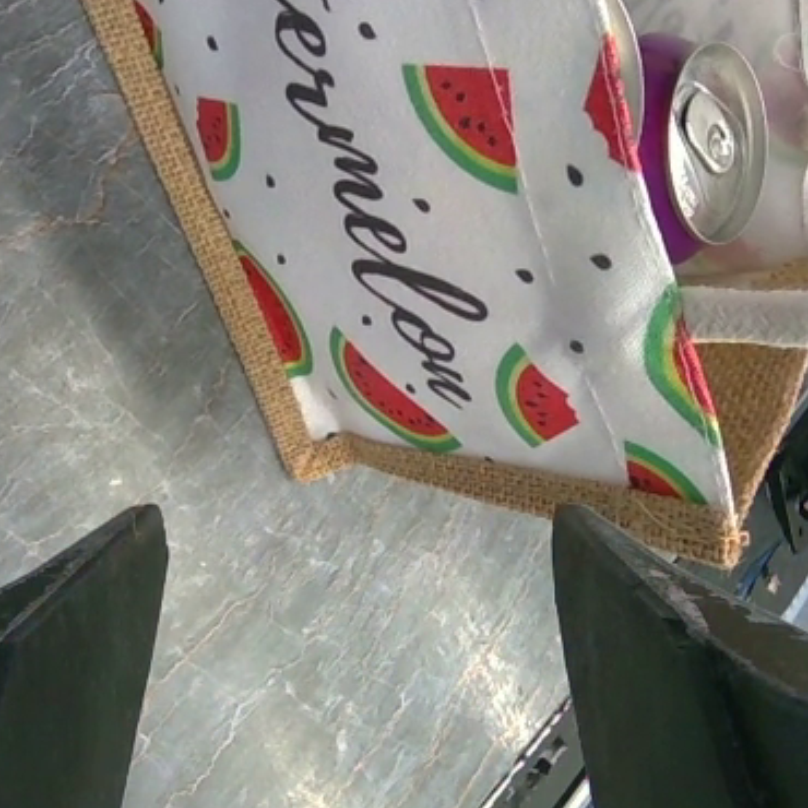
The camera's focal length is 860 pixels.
how much further forward from the fingertips to the bag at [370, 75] -> It's 3.3 inches.
